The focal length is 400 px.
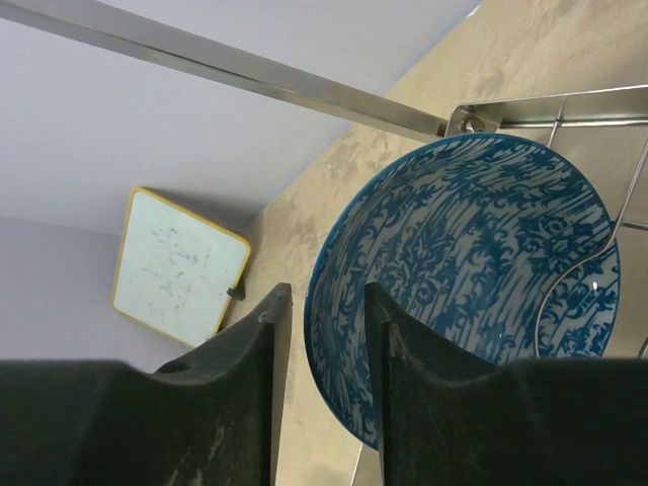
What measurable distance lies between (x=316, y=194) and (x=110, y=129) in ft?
0.850

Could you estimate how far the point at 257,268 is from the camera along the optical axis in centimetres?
64.5

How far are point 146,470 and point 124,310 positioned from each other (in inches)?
33.12

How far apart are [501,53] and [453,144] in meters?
0.187

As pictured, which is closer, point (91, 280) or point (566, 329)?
point (566, 329)

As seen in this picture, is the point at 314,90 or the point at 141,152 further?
the point at 141,152

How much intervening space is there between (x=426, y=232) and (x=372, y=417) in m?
0.106

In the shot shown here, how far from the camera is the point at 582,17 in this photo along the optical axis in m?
0.215

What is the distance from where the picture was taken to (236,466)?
0.062 metres

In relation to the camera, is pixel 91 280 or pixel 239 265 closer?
pixel 239 265

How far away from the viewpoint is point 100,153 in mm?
522

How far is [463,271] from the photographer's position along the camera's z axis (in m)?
0.182

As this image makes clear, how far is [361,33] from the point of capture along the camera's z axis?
327mm

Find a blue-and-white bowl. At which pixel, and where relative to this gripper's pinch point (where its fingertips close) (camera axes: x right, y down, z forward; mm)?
(477,243), offset (67, -18, 27)

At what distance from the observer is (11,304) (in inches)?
27.59

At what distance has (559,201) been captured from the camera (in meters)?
0.144

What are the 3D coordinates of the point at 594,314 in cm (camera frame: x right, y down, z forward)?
(10.1, 2.5, 15.1)

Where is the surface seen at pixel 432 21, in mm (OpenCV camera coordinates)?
(80, -178, 309)
